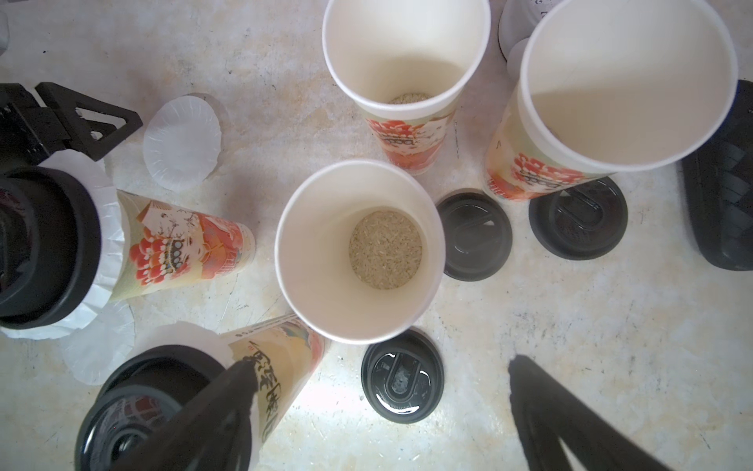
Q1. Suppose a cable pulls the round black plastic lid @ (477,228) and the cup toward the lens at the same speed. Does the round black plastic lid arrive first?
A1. No

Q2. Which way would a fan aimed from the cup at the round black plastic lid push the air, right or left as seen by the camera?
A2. Left

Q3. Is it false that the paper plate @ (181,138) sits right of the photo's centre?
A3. Yes

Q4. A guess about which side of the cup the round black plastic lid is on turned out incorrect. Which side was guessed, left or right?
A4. Right

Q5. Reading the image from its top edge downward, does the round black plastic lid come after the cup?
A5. Yes

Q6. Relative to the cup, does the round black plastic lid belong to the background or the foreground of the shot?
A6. The background

